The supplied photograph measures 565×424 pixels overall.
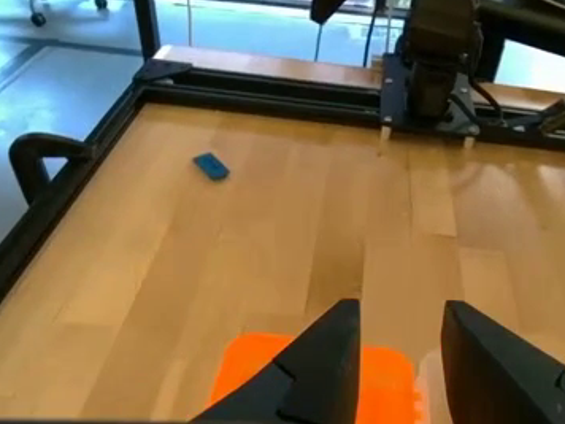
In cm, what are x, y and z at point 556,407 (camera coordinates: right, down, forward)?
(3.3, 2.3, 5.7)

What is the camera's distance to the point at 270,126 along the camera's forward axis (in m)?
0.66

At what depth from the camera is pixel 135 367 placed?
0.39 metres

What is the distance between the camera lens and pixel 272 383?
68mm

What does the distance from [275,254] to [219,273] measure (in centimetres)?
5.4

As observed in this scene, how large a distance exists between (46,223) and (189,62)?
0.34 metres

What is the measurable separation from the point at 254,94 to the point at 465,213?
0.32 metres

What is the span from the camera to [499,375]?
0.07 m

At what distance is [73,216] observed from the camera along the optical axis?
522 millimetres

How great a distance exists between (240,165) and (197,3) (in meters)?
2.89

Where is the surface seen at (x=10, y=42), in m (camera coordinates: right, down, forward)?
(-1.383, -0.870, 2.893)

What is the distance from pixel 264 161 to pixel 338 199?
105 millimetres

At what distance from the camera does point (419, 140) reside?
2.110ft

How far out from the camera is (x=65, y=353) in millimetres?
403

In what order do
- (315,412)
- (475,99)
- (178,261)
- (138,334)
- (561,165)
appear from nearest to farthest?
(315,412) < (138,334) < (178,261) < (561,165) < (475,99)

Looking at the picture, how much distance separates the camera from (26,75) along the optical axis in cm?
262.5

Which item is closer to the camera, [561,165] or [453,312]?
[453,312]

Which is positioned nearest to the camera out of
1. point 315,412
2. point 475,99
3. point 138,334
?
point 315,412

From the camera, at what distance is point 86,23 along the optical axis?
3.15m

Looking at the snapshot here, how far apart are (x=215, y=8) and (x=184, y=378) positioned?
307.0 centimetres

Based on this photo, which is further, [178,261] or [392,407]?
[178,261]

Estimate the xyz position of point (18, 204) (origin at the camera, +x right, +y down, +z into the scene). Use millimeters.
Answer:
(-894, -24, 1900)

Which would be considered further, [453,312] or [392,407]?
[392,407]
